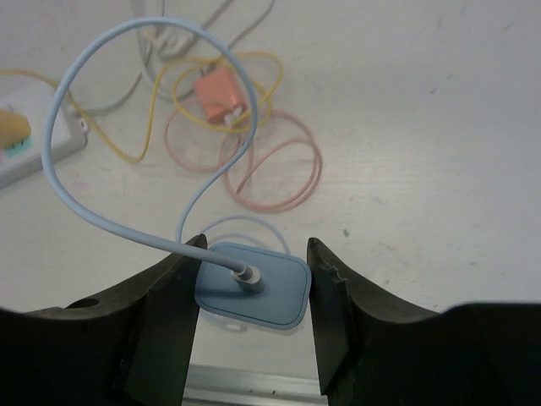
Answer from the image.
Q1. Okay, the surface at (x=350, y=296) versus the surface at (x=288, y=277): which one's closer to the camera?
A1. The surface at (x=350, y=296), I think.

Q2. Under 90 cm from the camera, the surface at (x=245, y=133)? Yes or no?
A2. Yes

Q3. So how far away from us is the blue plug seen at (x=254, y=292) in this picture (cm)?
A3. About 11.9 cm from the camera.

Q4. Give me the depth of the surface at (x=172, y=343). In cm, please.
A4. Roughly 9.6 cm from the viewpoint.

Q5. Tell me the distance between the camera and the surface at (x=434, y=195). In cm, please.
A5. I'd estimate 32.7 cm.

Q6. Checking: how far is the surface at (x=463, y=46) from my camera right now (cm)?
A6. Approximately 32.6 cm.

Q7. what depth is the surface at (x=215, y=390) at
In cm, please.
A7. It's roughly 35.8 cm from the lens.

